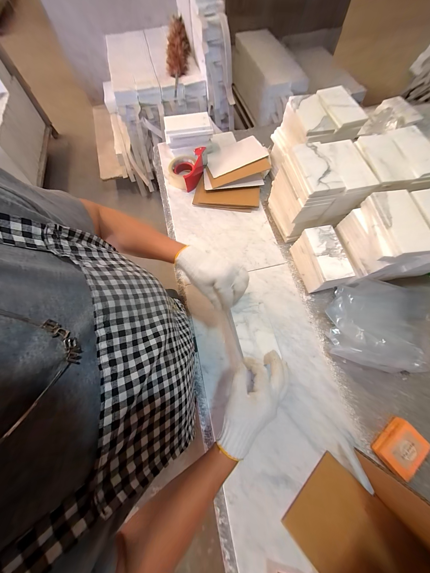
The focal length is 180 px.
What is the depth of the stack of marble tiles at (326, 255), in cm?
49.8
